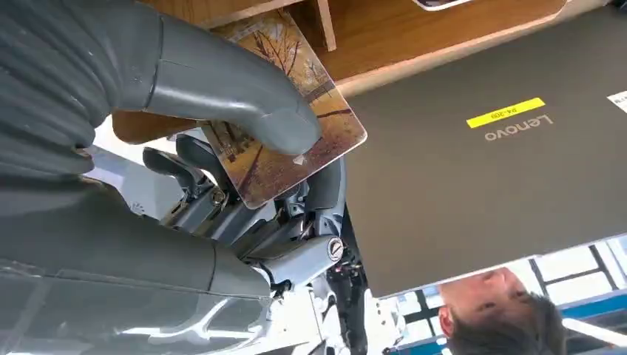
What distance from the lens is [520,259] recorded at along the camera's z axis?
9.74 inches

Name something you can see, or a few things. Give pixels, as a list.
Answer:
- card (332, 136)

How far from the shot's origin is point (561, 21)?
414 millimetres

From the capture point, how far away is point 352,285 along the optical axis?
1795mm

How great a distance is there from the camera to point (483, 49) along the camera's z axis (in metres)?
0.421

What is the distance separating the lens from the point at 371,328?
1748mm

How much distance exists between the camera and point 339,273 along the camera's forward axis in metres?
1.796

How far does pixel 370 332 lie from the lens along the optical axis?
173.3cm
